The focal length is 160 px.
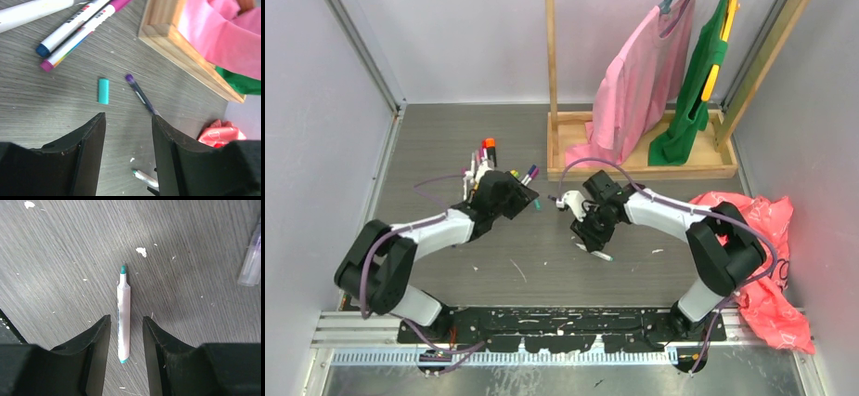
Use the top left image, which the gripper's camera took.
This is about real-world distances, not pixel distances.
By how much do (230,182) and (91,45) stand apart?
0.570 ft

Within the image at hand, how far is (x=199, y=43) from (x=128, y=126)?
216mm

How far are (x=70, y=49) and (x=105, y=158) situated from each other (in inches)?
6.23

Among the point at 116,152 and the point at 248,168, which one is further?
the point at 116,152

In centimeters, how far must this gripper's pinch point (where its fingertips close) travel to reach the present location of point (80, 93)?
6.7

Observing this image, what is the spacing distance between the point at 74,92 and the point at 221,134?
475mm

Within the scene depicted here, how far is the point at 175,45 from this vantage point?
207 millimetres

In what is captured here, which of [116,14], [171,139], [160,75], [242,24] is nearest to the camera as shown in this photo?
[171,139]

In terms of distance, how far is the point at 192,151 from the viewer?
0.061m

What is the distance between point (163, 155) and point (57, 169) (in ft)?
0.217

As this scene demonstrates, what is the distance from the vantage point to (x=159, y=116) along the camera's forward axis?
0.437 feet

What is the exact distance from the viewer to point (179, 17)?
0.630ft

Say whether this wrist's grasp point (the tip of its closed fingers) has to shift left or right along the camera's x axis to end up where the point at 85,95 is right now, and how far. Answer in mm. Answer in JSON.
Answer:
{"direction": "left", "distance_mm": 51}

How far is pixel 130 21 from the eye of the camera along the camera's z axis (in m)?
0.208

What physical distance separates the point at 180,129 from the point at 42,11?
1.165 feet

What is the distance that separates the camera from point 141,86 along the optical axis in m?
0.252

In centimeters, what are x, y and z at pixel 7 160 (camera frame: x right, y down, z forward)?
(-2.6, 1.3, 3.3)

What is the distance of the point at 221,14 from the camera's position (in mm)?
341

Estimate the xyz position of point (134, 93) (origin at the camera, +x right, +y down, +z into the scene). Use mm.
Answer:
(6, -7, 245)

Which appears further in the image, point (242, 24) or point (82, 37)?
point (242, 24)

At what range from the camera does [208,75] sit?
30.8 cm

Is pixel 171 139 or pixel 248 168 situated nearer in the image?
pixel 248 168

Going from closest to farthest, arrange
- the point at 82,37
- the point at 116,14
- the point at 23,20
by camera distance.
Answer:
the point at 23,20 → the point at 82,37 → the point at 116,14

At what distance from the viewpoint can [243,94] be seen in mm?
587

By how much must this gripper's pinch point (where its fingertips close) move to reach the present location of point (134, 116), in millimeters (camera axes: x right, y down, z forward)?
(8, 11, 106)

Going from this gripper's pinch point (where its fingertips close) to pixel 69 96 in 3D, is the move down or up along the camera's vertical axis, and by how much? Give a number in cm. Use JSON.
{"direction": "up", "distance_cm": 1.9}

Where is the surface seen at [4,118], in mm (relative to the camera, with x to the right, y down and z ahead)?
(-109, 17, 137)
